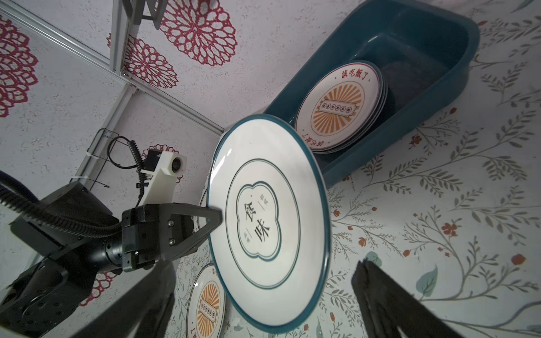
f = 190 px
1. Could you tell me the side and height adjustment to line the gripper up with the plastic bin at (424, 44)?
To line the gripper up with the plastic bin at (424, 44), it should move 0.234 m right and 0.111 m up.
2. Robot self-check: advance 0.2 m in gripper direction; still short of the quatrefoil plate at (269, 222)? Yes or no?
No.
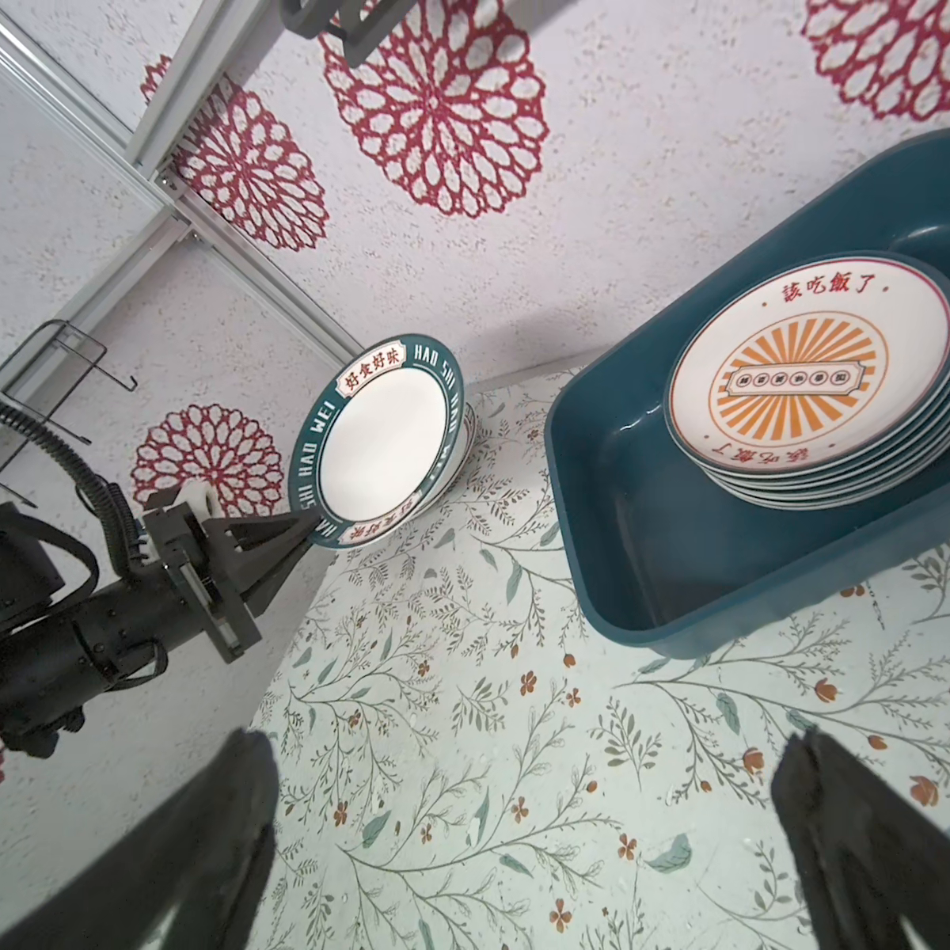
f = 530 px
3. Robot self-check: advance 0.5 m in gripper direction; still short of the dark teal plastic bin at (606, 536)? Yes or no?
No.
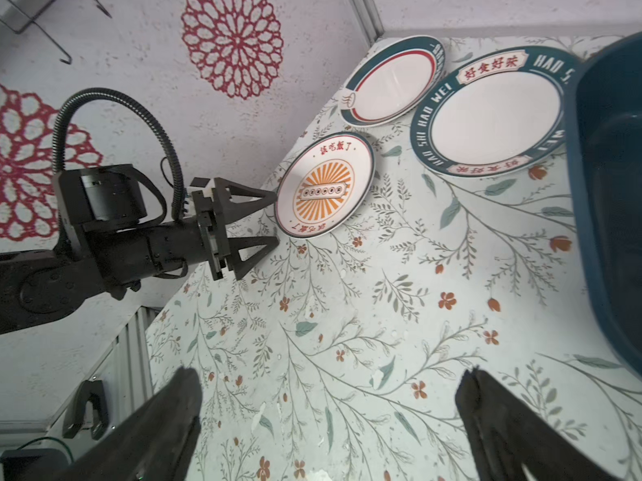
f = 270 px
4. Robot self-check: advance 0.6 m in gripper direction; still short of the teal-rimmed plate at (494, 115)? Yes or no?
No.
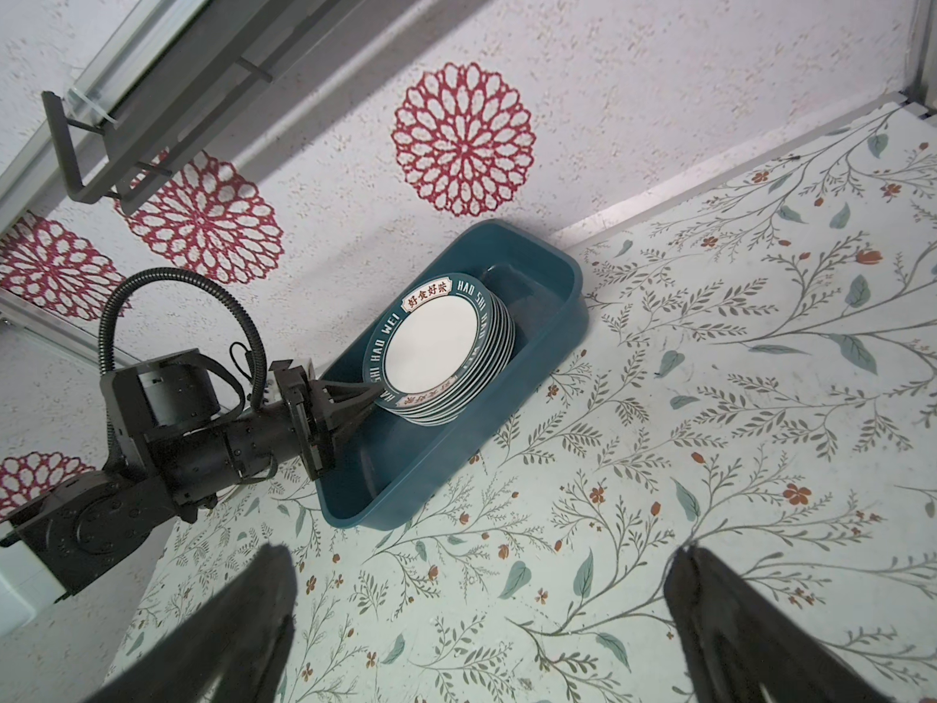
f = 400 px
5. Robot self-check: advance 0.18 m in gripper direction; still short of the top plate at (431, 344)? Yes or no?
Yes.
